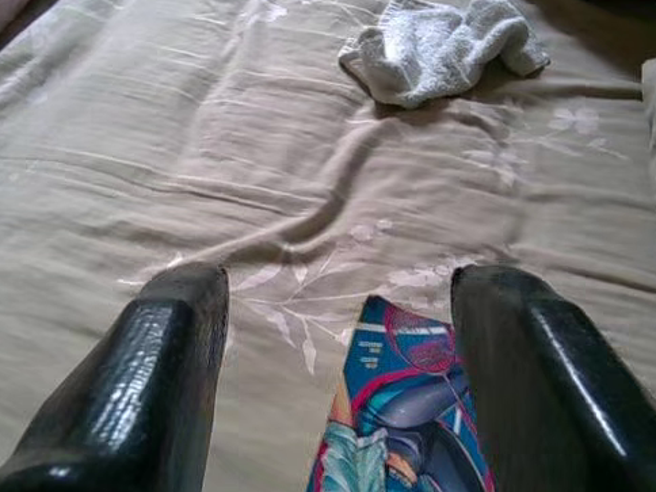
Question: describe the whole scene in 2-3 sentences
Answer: Two shiny black gripper fingers reach in from the bottom over a wrinkled beige sheet with a pale floral pattern. A colourful printed item, mostly blue with pink and showing a racket, lies between them near the bottom edge. A bunched-up whitish-grey cloth sits further away near the top.

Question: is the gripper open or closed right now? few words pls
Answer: Open, fingers spread apart

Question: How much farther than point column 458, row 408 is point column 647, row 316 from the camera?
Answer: 0.058 meters.

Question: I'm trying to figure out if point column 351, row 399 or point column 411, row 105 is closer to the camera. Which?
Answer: Point column 351, row 399.

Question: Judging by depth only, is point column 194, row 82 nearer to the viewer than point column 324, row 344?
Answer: No.

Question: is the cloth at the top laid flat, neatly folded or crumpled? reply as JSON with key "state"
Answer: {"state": "crumpled"}

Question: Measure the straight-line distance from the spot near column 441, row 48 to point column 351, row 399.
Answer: 0.363 meters.

